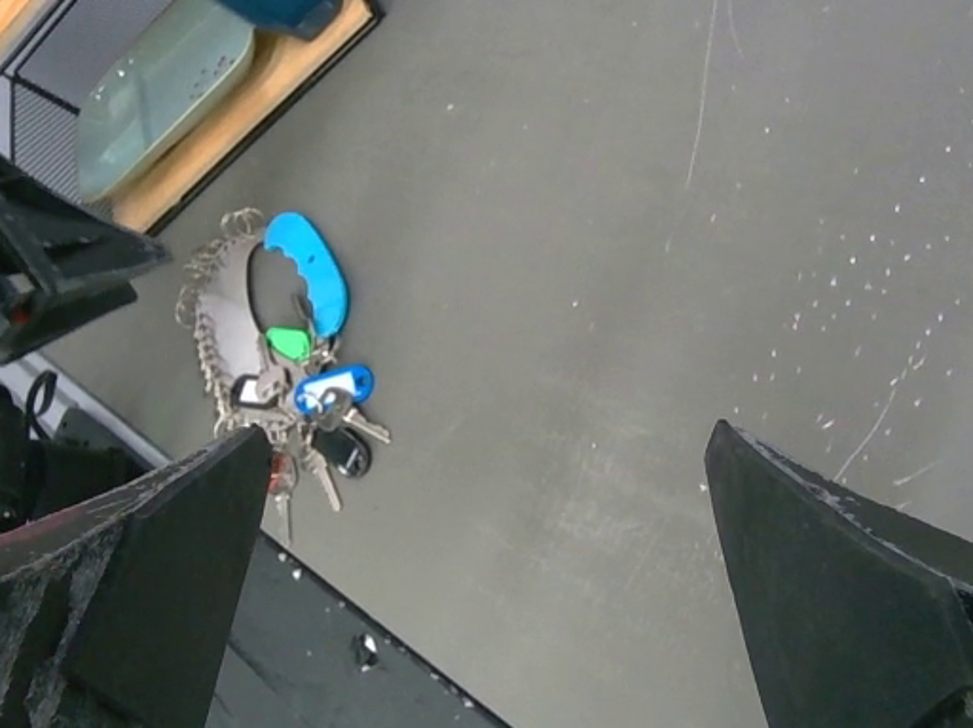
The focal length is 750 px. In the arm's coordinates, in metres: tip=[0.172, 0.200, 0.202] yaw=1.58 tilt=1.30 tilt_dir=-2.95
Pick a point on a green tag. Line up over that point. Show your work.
Green tag: pixel (289, 342)
Going straight down, the gripper lands at: (742, 536)
Offset right in the image ≈ -0.269 m
Offset up in the image ≈ 0.135 m
Image right, in the arm's axes = (cos(yaw), sin(yaw)) = (cos(1.58), sin(1.58)) = (-0.009, 1.000)
Image up, in the arm's axes = (-sin(yaw), cos(yaw)) = (-1.000, -0.009)
Move = offset right × image right + offset up × image up = -0.269 × (-0.009, 1.000) + 0.135 × (-1.000, -0.009) = (-0.133, -0.270) m
New position = tip + move = (0.172, 0.200) + (-0.133, -0.270) = (0.039, -0.070) m
Distance to move = √((-0.133)² + (-0.270)²) = 0.301 m
Lined up before moving (within 0.02 m)? 0.301 ≥ 0.02, so no
